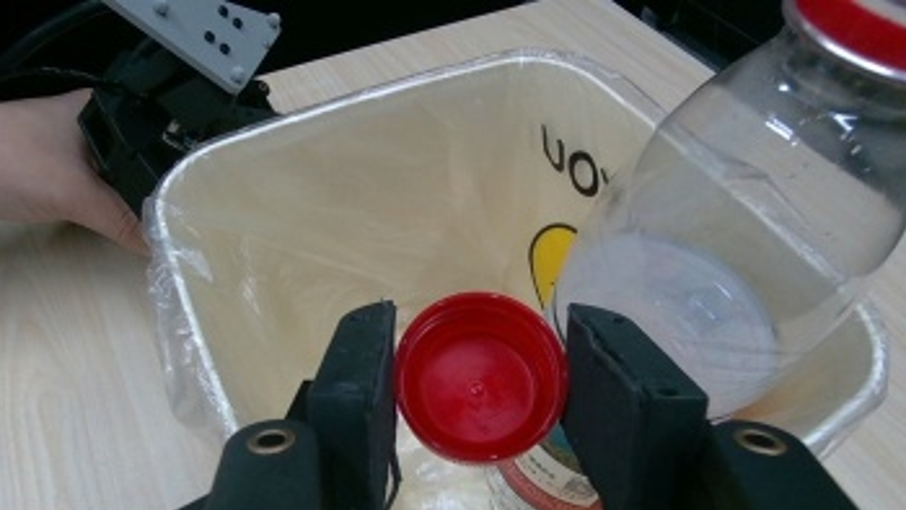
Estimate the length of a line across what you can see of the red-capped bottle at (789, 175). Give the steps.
Physical size ≈ 4.9 cm
Edges: (680, 103), (893, 245)
Size in pixels = √((893 − 680)² + (245 − 103)²) = 256 px
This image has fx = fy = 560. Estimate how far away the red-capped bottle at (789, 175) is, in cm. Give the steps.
Depth = focal length × physical size / size in pixels = 560 × 4.9 / 256 = 10.7 cm
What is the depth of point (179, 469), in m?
0.258
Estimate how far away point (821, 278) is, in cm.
11.0
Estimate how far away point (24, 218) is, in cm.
26.9
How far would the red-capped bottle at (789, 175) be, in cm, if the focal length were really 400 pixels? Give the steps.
Depth = focal length × physical size / size in pixels = 400 × 4.9 / 256 = 7.7 cm
